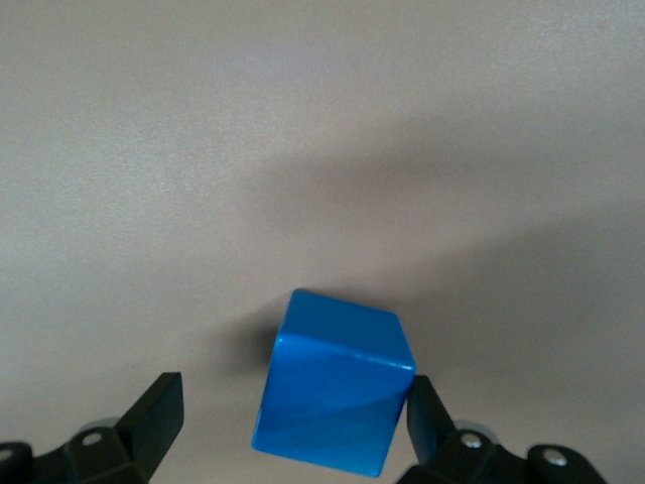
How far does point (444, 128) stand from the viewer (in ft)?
0.538

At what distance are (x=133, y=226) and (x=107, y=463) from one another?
10.6 centimetres

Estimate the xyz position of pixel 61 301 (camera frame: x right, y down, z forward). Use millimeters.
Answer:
(-126, 28, 185)

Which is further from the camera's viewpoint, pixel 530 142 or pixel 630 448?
pixel 630 448

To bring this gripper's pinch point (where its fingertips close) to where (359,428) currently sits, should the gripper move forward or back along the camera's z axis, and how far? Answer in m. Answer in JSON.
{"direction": "back", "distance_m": 0.025}

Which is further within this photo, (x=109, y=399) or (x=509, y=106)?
(x=109, y=399)

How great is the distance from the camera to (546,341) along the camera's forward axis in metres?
0.182

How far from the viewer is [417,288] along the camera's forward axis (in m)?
0.179

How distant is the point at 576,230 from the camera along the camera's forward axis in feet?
0.561

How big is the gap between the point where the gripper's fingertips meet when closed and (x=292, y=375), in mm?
30

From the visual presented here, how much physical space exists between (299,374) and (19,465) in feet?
0.258

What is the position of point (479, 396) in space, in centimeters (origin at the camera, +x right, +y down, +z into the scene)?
(7.5, 7.5, 18.9)

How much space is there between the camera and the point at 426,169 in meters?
0.168

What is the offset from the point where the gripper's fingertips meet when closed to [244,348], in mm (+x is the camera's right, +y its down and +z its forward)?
(-28, -10, 23)

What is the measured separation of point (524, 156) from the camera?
165 millimetres

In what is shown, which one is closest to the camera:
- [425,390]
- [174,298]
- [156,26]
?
[425,390]

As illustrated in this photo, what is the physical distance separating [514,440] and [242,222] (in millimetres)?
171

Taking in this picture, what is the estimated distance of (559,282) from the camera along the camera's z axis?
0.176 m

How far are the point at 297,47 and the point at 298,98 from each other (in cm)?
2.0

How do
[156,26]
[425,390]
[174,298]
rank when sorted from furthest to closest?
1. [174,298]
2. [156,26]
3. [425,390]

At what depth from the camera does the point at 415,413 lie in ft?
0.436

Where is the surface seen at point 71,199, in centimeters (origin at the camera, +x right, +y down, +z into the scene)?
(-11.4, -2.0, 17.4)

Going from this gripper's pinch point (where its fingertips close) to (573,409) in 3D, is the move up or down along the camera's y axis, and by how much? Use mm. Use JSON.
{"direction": "down", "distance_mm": 22}

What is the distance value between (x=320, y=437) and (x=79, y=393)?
0.440 ft

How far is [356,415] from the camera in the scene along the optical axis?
0.453ft

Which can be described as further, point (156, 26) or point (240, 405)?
point (240, 405)

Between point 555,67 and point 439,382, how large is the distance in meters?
0.148
